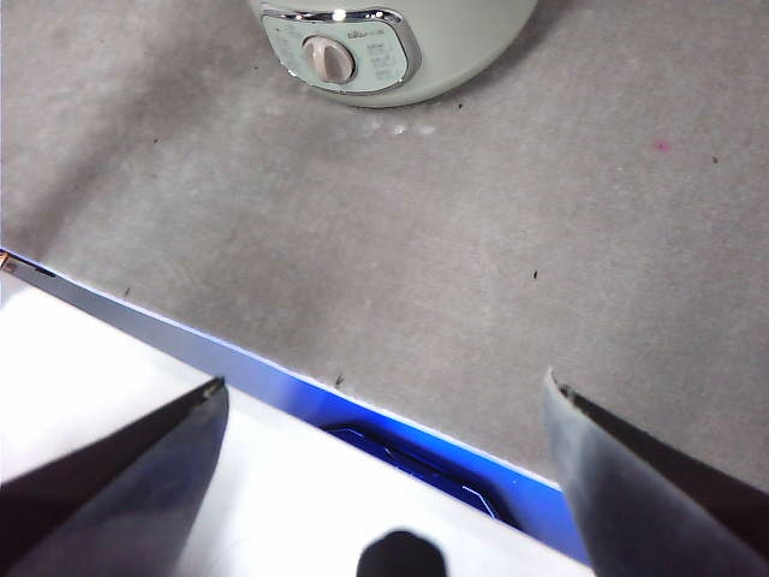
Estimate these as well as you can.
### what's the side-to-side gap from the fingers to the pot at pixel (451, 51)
0.041m to the right

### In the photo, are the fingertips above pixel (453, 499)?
yes

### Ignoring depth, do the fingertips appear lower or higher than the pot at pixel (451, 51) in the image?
lower

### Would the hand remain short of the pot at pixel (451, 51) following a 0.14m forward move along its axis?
yes

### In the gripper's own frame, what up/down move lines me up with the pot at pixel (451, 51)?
0.089m up

